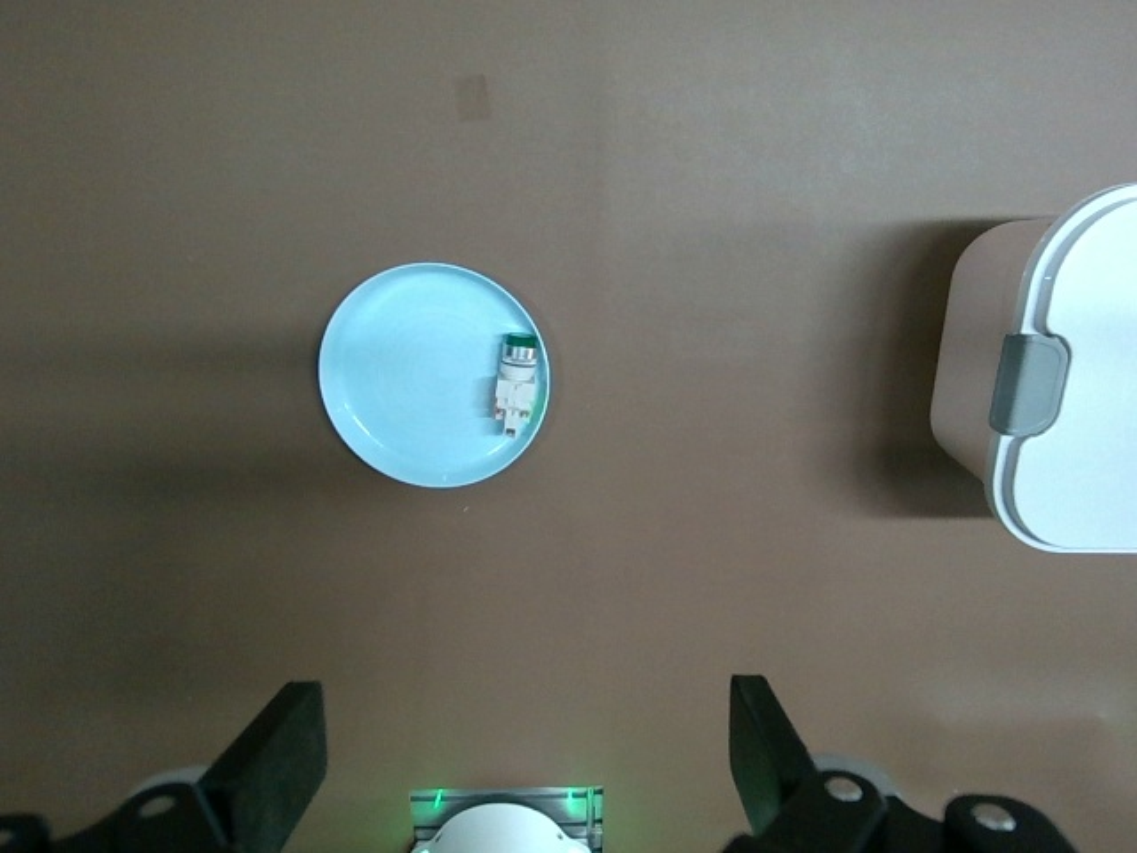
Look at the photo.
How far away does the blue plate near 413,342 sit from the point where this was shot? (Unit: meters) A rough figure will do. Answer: 0.56
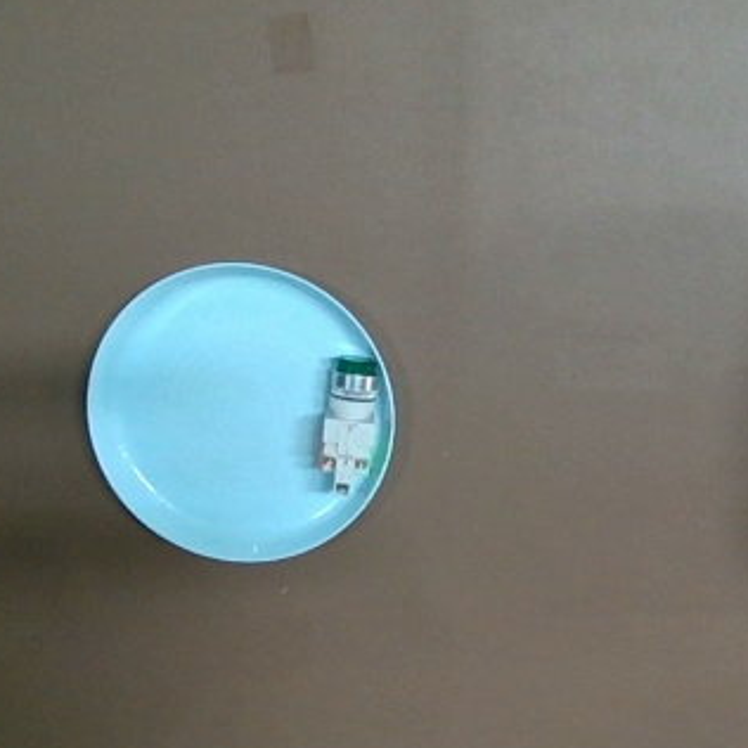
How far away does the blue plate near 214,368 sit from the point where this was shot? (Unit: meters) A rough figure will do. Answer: 0.56
